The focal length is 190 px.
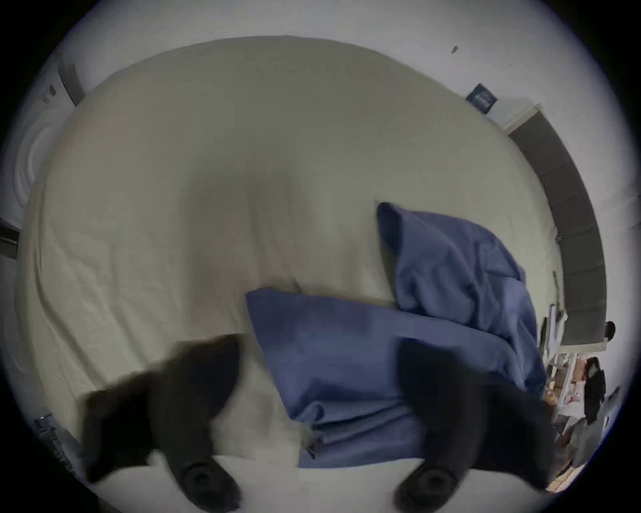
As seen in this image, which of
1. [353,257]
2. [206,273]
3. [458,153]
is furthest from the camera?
[458,153]

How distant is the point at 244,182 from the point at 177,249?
0.085 meters

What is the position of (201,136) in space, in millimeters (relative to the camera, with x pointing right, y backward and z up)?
(-133, -154, 134)

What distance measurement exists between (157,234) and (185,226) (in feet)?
0.100

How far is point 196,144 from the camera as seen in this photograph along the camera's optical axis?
5.95 inches

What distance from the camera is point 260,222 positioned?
0.151 m

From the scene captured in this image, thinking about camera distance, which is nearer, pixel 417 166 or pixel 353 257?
pixel 353 257

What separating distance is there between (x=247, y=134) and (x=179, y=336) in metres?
0.206

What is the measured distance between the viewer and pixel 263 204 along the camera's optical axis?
15.4 centimetres

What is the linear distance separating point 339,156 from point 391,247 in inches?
4.34

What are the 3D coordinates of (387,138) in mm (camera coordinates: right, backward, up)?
(89, -211, 160)

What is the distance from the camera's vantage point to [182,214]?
0.136 metres

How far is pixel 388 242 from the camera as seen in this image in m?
0.173

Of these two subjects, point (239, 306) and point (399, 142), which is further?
point (399, 142)

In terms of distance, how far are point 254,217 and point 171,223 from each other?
0.079 meters

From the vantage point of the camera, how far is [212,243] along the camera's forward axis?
5.44 inches

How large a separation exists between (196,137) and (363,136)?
0.652ft

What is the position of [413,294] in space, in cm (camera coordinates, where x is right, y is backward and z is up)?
(9.1, -17.0, -3.6)

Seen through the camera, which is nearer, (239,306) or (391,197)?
(239,306)

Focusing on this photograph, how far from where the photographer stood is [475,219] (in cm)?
22.4

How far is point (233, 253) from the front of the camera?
0.462ft

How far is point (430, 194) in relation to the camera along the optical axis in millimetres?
205

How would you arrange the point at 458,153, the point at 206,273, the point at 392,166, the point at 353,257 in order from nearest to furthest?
the point at 206,273 → the point at 353,257 → the point at 392,166 → the point at 458,153
